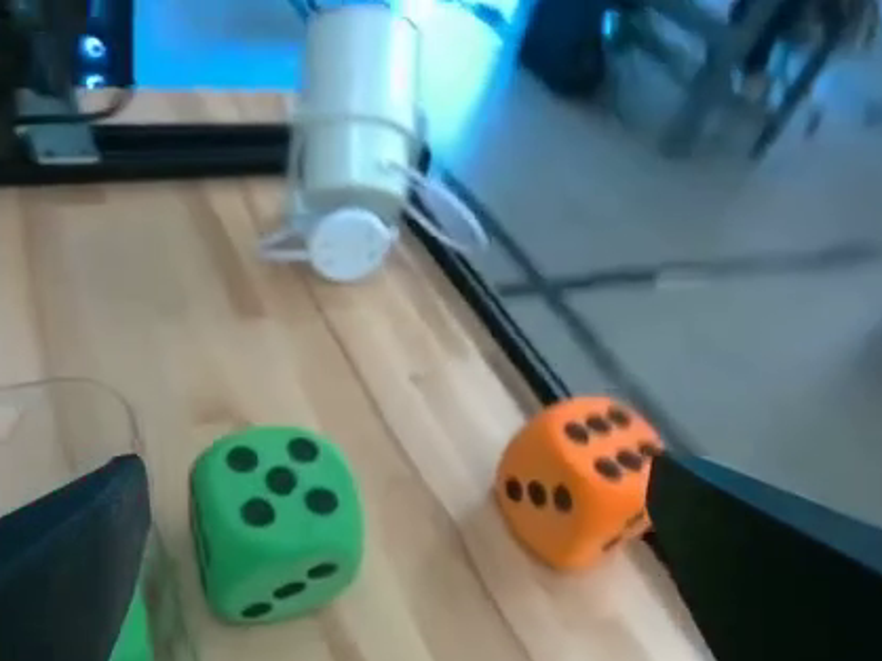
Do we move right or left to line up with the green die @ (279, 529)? left
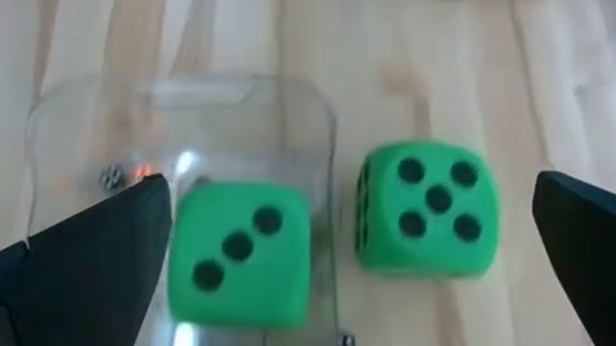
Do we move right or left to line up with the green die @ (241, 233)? left
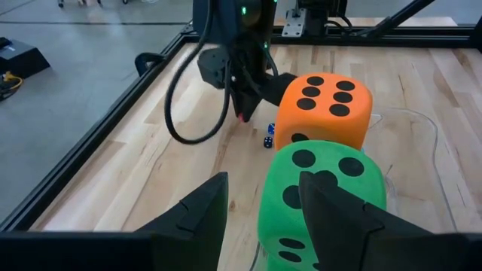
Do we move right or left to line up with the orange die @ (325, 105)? right
